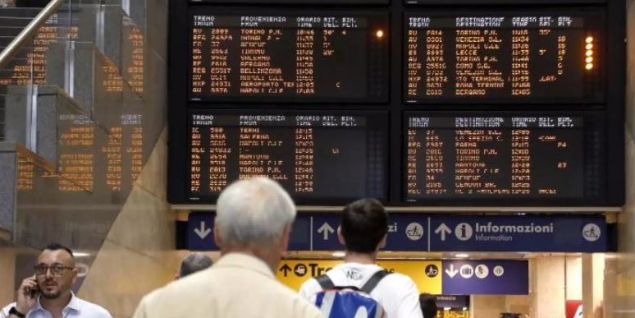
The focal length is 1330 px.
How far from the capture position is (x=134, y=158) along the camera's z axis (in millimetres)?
10701

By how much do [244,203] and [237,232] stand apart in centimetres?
8

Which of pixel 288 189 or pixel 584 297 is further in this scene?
pixel 584 297

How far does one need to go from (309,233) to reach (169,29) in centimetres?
218

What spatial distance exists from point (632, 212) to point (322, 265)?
3.89m

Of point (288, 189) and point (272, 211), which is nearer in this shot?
point (272, 211)

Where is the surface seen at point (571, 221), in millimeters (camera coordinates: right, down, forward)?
(2246, 552, 11754)

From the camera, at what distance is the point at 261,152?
11203 mm

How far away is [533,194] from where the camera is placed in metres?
11.1

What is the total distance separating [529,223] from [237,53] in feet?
9.79

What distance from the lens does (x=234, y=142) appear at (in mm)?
11237

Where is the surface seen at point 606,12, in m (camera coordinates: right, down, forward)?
(2.50, -1.26, 11.45)

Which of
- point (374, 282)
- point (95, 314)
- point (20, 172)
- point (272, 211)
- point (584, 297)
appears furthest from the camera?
point (584, 297)

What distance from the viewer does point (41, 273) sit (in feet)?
20.9

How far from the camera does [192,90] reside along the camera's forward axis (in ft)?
37.4

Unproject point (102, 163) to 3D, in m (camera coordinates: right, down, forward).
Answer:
(-1.56, 0.03, 9.65)

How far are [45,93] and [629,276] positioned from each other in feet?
18.4

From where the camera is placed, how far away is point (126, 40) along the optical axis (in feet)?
34.7

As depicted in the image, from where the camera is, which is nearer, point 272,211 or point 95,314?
point 272,211

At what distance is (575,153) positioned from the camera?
11206mm

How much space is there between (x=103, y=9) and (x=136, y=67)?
31.1 inches

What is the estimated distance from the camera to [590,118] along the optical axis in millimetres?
11289

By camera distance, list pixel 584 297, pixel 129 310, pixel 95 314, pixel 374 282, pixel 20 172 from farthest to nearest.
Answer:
pixel 584 297, pixel 129 310, pixel 20 172, pixel 95 314, pixel 374 282
